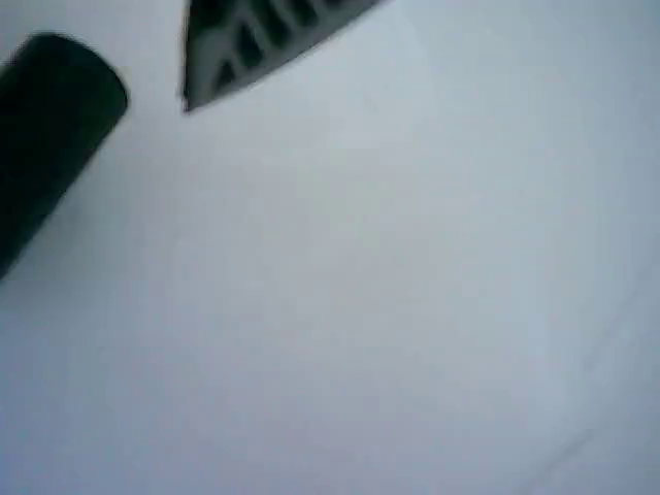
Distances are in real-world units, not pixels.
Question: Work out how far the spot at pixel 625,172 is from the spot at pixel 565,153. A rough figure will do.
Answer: 0.02 m

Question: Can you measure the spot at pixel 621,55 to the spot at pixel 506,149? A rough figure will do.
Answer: 0.04 m

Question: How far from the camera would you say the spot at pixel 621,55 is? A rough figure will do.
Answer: 0.14 m

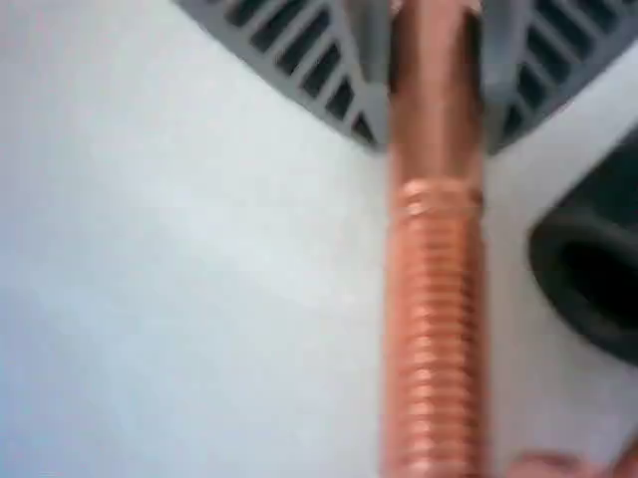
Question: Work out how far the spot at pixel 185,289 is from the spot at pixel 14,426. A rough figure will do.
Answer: 0.11 m

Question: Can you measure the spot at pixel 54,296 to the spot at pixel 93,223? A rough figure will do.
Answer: 0.03 m

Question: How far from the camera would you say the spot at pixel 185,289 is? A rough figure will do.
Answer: 0.14 m

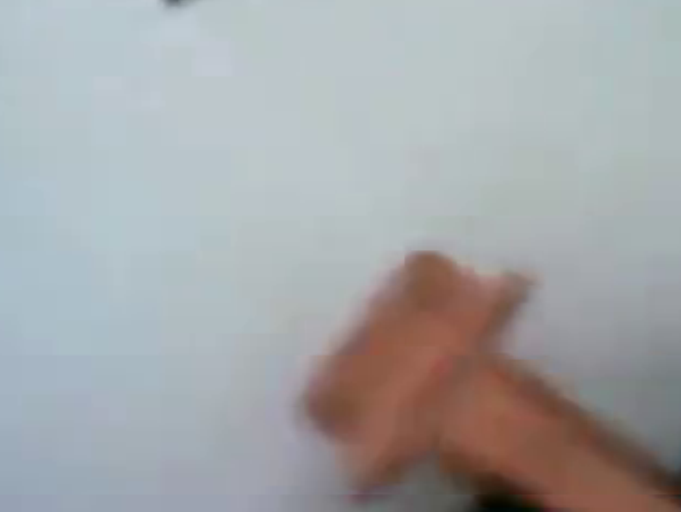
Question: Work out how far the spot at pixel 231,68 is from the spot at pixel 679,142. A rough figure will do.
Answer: 0.09 m

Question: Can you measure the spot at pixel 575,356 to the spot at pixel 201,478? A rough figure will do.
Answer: 0.08 m

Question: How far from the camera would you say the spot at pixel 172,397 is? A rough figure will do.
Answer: 0.19 m

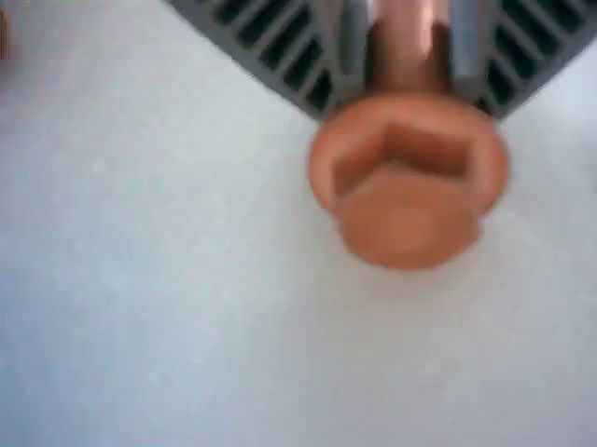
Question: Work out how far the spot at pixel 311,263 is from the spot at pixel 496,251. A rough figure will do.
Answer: 0.06 m

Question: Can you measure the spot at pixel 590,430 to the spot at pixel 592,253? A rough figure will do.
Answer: 0.11 m

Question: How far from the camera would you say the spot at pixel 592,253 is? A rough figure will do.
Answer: 0.13 m

